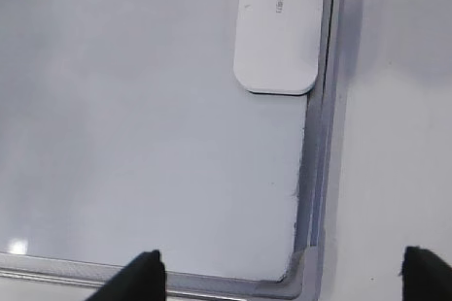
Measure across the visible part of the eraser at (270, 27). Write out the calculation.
Physical span ≈ 6.0 cm
Edge pixels: (237, 25), (320, 31)
Apparent span = √((320 - 237)² + (31 - 25)²) = 83 px
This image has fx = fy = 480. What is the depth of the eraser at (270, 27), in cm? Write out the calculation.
Distance = focal length · physical span / apparent span = 480 · 6.0 / 83 = 34.7 cm
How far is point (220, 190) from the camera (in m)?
0.355
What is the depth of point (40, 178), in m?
0.368
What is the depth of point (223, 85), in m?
0.372
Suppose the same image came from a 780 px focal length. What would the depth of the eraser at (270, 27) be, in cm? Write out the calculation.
Distance = focal length · physical span / apparent span = 780 · 6.0 / 83 = 56.4 cm
